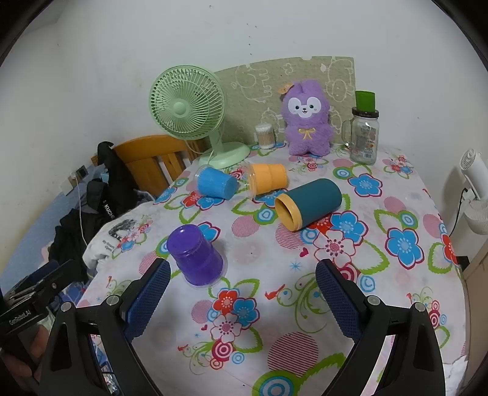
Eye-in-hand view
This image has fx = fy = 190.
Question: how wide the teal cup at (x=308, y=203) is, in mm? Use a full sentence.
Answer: A gripper closing on the teal cup at (x=308, y=203) needs an opening of about 63 millimeters.

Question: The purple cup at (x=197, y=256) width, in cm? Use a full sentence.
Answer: Width-wise, the purple cup at (x=197, y=256) comes in at 6 centimeters.

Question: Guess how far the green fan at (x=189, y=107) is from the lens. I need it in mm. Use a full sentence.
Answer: Measured from the camera, the green fan at (x=189, y=107) is 394 millimeters away.

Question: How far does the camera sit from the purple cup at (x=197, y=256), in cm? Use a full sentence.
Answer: From the lens, the purple cup at (x=197, y=256) is about 23 centimeters away.

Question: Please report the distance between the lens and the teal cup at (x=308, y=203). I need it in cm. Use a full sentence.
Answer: Seen from the camera, the teal cup at (x=308, y=203) lies at a depth of 28 centimeters.

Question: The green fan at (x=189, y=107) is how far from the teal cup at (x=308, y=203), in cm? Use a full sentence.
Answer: The real-world distance between the teal cup at (x=308, y=203) and the green fan at (x=189, y=107) is approximately 35 centimeters.

